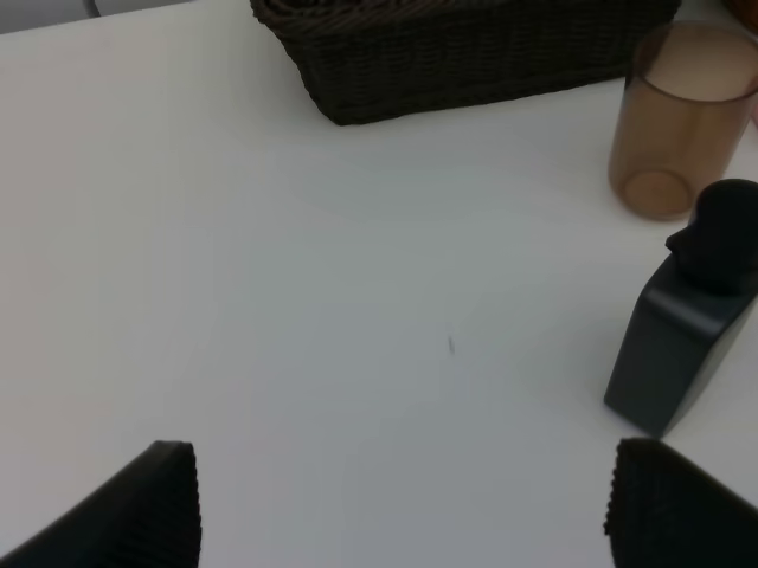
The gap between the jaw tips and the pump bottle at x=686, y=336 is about 7.7 in.
